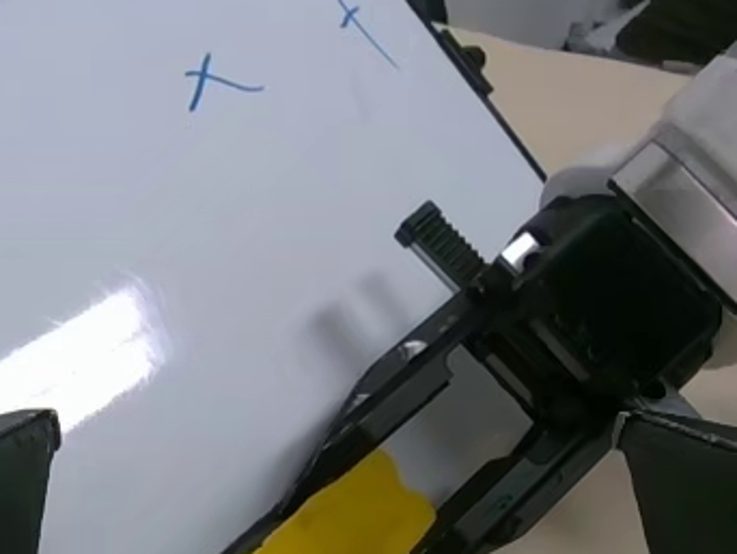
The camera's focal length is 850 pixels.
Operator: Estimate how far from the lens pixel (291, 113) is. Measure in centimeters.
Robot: The camera is 28 centimeters from pixel (291, 113).
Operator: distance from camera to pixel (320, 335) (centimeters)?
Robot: Its depth is about 24 centimeters.
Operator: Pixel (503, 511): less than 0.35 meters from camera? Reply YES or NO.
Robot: YES
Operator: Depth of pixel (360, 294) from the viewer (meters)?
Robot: 0.26 meters or so.
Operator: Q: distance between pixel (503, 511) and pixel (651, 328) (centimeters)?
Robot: It's about 5 centimeters.
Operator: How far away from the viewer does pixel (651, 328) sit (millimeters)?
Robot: Roughly 188 millimeters.
